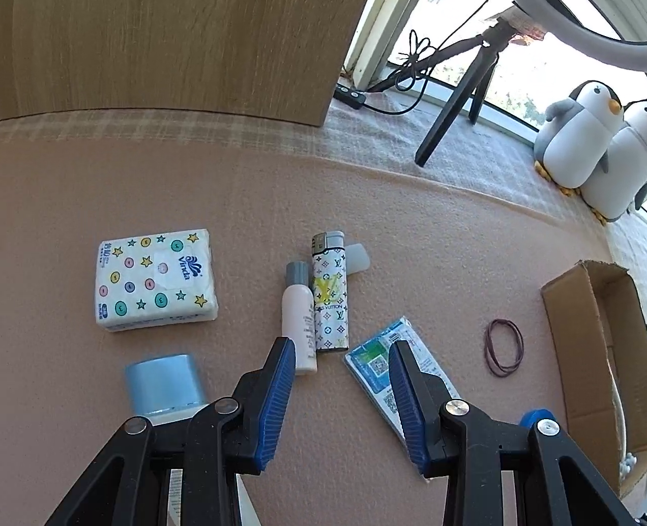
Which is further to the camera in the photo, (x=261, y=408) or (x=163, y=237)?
(x=163, y=237)

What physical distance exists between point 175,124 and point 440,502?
1.276ft

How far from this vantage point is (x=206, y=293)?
168mm

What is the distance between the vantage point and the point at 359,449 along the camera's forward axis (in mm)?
173

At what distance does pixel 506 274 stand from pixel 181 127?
13.83 inches

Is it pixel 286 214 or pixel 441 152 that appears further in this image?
pixel 441 152

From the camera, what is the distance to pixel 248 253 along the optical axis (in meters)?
0.22

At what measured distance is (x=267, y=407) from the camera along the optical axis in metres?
0.08

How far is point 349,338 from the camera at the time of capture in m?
0.21

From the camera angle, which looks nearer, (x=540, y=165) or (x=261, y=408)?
(x=261, y=408)

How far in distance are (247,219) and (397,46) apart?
0.955 ft

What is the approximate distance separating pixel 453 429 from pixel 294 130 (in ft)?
0.96

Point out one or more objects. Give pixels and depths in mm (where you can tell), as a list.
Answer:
- printed sachet [381, 359]
- pink bottle [299, 316]: 186 mm
- tissue pack [154, 275]: 161 mm
- rubber bands [504, 347]
- patterned lighter [331, 296]: 201 mm

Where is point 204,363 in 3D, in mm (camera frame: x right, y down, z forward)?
(-73, 61, 174)

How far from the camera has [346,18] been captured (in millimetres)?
212

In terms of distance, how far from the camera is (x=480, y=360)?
0.740ft

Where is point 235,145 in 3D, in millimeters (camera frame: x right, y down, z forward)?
(-81, -107, 263)

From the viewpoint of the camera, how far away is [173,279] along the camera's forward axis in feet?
0.54
